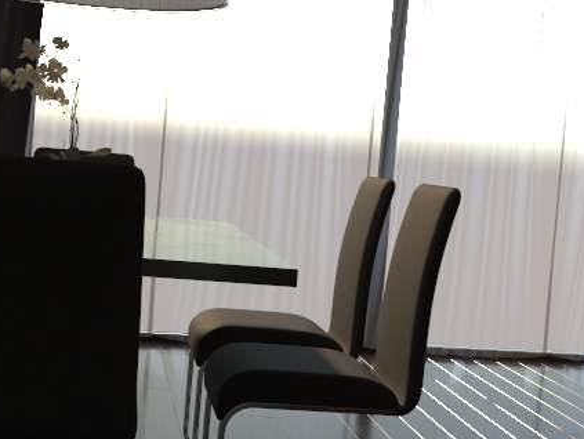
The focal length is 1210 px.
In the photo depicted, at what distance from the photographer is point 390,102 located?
645 cm

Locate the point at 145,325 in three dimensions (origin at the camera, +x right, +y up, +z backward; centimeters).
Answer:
(-75, -54, -618)

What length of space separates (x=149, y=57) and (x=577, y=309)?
108 inches

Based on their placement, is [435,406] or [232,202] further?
[232,202]

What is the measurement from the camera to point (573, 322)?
22.2 feet

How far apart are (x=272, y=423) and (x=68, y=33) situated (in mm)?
2450

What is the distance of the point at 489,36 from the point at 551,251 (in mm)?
1226

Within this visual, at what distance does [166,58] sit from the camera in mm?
6098

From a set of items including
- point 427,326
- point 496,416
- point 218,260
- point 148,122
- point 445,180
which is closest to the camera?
point 218,260

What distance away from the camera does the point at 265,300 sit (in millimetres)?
6337

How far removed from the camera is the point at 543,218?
263 inches

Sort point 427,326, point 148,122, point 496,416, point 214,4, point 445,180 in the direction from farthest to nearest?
point 445,180, point 148,122, point 496,416, point 214,4, point 427,326

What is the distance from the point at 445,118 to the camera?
6.45 meters

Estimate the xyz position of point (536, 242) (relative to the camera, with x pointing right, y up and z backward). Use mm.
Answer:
(1338, -125, -6686)

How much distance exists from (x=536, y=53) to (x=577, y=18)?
0.33 m

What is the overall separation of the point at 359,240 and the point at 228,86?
2.63m

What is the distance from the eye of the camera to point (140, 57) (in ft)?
20.0

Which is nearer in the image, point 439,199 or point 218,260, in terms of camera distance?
point 218,260

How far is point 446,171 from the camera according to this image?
257 inches

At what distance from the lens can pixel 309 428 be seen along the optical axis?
179 inches

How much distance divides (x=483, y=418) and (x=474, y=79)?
219 cm

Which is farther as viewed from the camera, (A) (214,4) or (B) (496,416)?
(B) (496,416)

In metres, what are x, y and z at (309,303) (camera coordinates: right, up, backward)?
(0.09, -0.44, -6.39)
